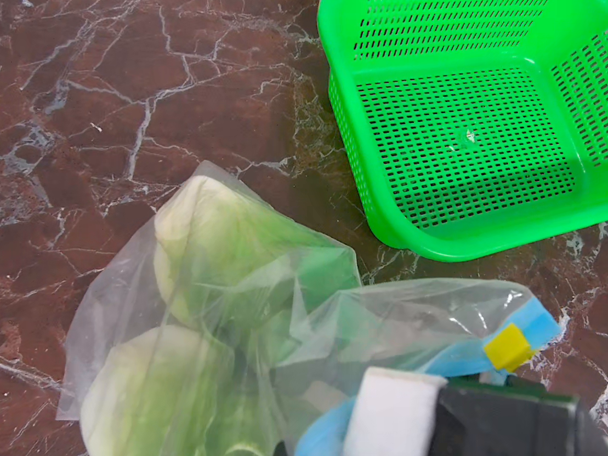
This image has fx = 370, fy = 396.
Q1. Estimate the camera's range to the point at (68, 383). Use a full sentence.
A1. The point at (68, 383) has a depth from the camera of 279 mm.

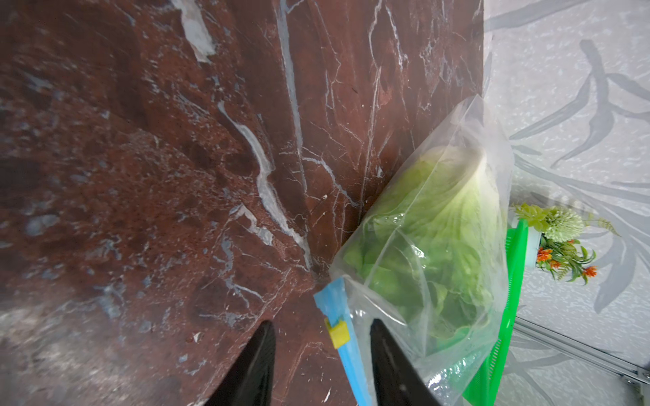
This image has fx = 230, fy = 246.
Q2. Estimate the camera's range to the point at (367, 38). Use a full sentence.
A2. The point at (367, 38) has a depth from the camera of 192 mm.

